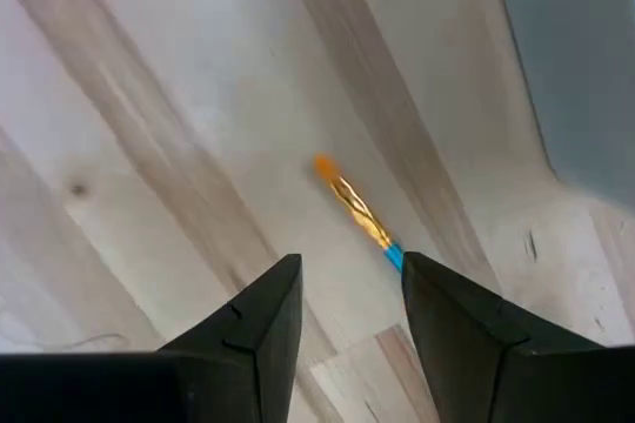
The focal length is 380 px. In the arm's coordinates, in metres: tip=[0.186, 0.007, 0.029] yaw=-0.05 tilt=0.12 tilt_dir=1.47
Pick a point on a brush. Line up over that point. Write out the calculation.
Brush: at (358, 212)
Going straight down, the gripper lands at: (350, 232)
Error right in the image ≈ 0.003 m
Error up in the image ≈ 0.008 m
Image right, in the arm's axes = (cos(yaw), sin(yaw)) = (cos(-0.05), sin(-0.05)) = (0.999, -0.050)
Image up, in the arm's axes = (-sin(yaw), cos(yaw)) = (0.050, 0.999)
Move = error right · image right + error up · image up = 0.003 · (0.999, -0.050) + 0.008 · (0.050, 0.999) = (0.003, 0.008) m
Goal = tip + move = (0.186, 0.007) + (0.003, 0.008) = (0.189, 0.015) m
Length of the move = √(0.003² + 0.008²) = 0.009 m
Lined up before moving (within 0.02 m)? 0.009 < 0.02, so yes
